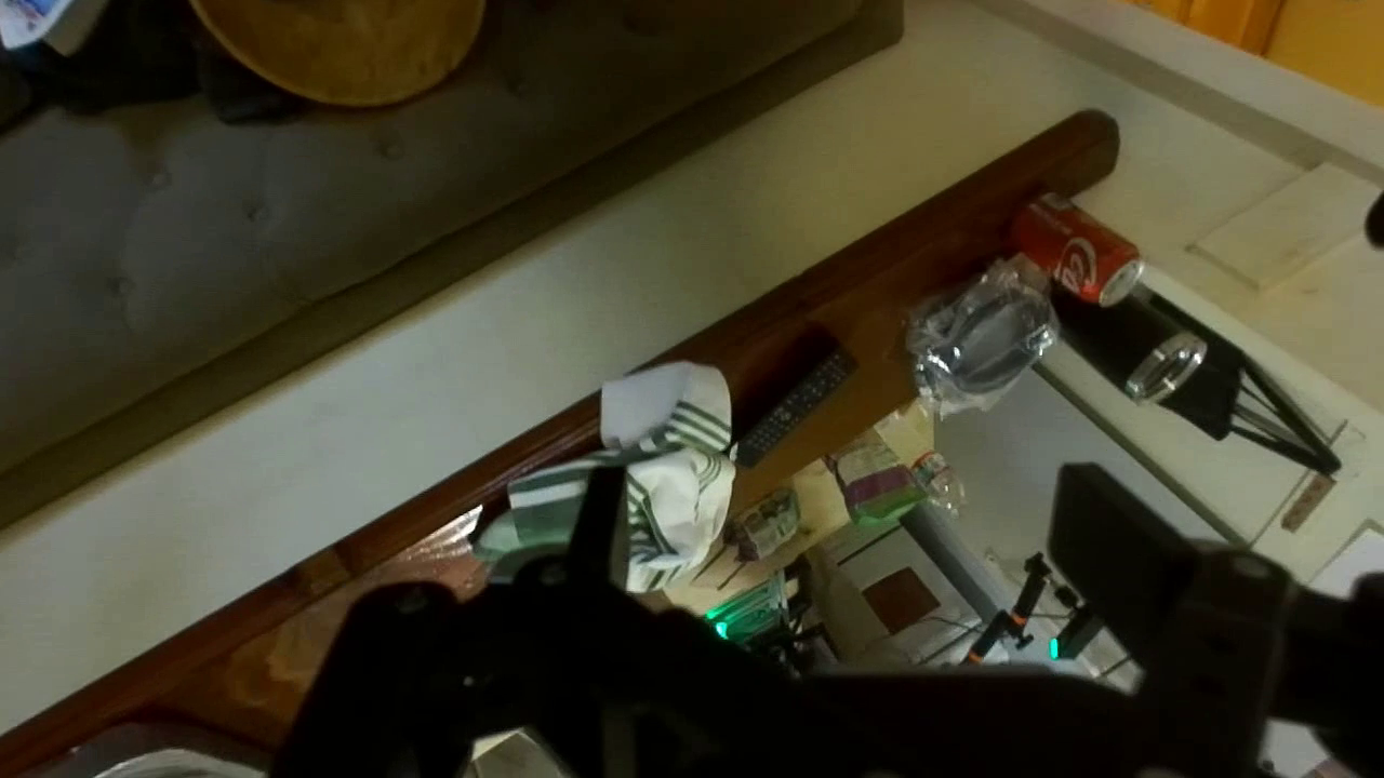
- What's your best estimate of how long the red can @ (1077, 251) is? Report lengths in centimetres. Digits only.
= 13.2
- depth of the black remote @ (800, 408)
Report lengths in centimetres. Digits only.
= 80.5
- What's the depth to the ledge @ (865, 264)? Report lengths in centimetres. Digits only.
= 76.5
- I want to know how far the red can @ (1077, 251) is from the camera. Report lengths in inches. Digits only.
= 29.8
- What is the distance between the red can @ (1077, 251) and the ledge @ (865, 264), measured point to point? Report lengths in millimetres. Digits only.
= 200
